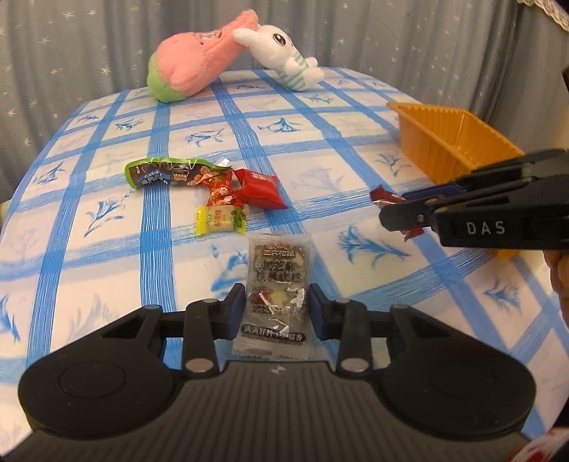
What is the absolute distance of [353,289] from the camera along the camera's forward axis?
189 mm

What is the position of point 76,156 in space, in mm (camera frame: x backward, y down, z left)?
(-302, -101, 299)

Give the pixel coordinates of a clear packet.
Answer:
[276, 284]

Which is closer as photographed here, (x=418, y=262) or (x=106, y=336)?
(x=106, y=336)

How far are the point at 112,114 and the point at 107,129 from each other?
0.263 feet

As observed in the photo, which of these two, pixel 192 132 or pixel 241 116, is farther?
pixel 241 116

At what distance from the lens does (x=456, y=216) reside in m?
0.096

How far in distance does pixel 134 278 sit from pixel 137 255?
0.89 inches

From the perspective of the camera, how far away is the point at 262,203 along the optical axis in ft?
0.742

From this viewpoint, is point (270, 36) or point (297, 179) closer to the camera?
point (297, 179)

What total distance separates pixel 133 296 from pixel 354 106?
0.455 meters

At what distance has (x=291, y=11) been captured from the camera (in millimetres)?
548

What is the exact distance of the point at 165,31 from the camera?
0.523m

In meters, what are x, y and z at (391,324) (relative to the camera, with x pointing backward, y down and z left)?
(-0.084, 0.035, -0.041)

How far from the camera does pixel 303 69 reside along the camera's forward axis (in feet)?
1.444

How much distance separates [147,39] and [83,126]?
12.51 inches

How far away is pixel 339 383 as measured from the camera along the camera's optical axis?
53mm

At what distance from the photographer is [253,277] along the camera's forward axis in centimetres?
14.8
